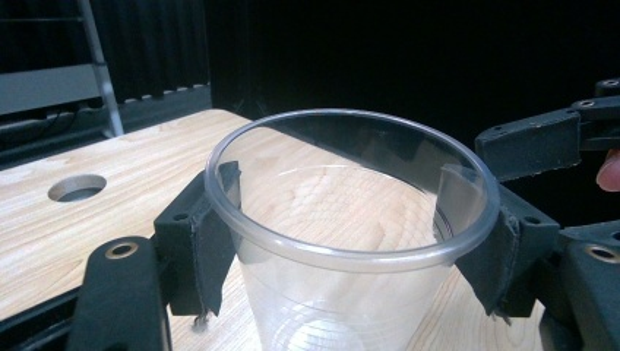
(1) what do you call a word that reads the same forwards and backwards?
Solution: it's called a palindrome, like 'level'.
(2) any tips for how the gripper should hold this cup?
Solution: squeeze it gently and evenly from both sides, since thin plastic can buckle easily.
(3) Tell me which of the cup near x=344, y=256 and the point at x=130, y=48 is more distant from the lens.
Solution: the point at x=130, y=48
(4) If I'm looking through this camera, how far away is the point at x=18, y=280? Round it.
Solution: 9in
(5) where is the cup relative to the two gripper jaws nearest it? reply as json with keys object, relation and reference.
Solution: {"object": "cup", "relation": "between", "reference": "gripper jaws"}
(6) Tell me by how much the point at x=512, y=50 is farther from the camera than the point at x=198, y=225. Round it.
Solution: 23in
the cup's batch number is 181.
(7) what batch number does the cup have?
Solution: batch number 181.
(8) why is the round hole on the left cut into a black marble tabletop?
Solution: the hole is actually in a light wood-grain tabletop, not black marble.
